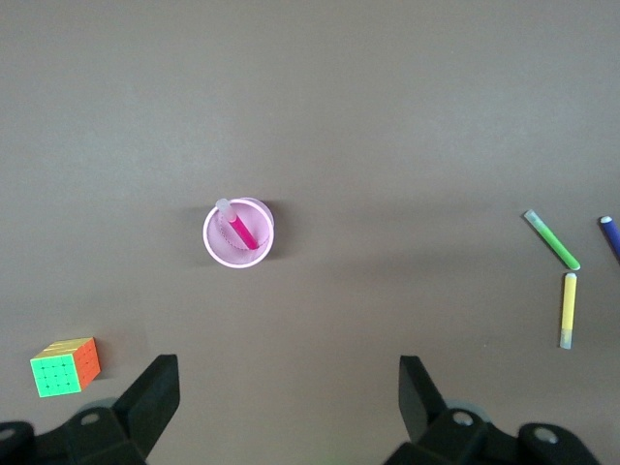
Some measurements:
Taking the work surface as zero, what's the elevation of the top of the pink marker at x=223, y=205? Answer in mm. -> Its top is 112 millimeters up.
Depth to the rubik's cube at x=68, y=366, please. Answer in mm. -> I'd say 537 millimeters.
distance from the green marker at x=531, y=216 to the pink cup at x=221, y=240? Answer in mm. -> About 489 millimeters, straight-line.
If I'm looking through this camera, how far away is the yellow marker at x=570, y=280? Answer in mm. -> Somewhere near 616 millimeters.
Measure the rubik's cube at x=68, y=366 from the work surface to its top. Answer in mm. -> Its top is 57 millimeters up.
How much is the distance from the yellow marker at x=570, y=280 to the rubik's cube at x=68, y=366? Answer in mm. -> Best guess: 792 millimeters.
